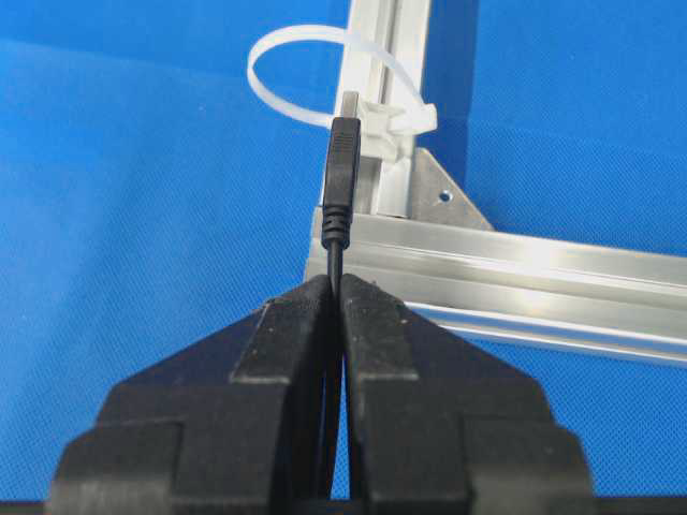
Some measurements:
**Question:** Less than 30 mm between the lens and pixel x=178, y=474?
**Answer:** Nope

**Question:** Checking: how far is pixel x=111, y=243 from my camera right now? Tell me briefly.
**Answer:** The camera is separated from pixel x=111, y=243 by 248 mm.

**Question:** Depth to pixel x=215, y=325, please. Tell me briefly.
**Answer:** From the lens, pixel x=215, y=325 is about 238 mm away.

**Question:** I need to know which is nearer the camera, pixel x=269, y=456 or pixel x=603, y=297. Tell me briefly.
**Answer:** Comparing pixel x=269, y=456 and pixel x=603, y=297, the smaller distance from the camera belongs to pixel x=269, y=456.

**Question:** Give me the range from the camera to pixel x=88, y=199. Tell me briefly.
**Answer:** The depth of pixel x=88, y=199 is 253 mm.

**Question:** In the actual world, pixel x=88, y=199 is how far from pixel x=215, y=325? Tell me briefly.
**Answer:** The distance of pixel x=88, y=199 from pixel x=215, y=325 is about 68 mm.

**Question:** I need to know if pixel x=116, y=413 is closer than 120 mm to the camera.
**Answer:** Yep

